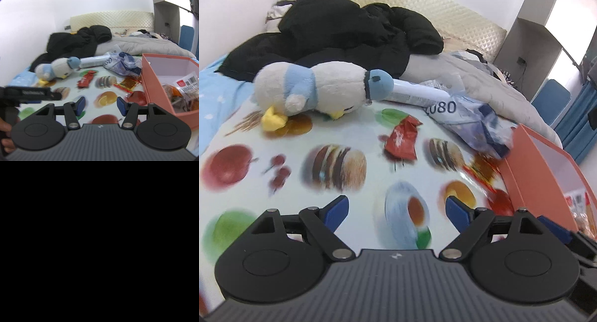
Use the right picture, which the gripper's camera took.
- Say which is more distant from the camera: the surface at (393,19) or the surface at (262,175).
- The surface at (393,19)
- Is it the case that the glossy cloth at (298,198) lies farther from the camera than the fuzzy plush duck at (316,86)? Reply YES or NO.
- NO
- How far does the crinkled red foil snack packet at (401,142) lie from the point of view of this shot? A rough figure will do.
- 333 millimetres
- Camera distance of the surface at (373,14)? A rough figure will do.
- 534 millimetres
- Report the depth value at the surface at (363,188). A rough figure will do.
- 259 millimetres
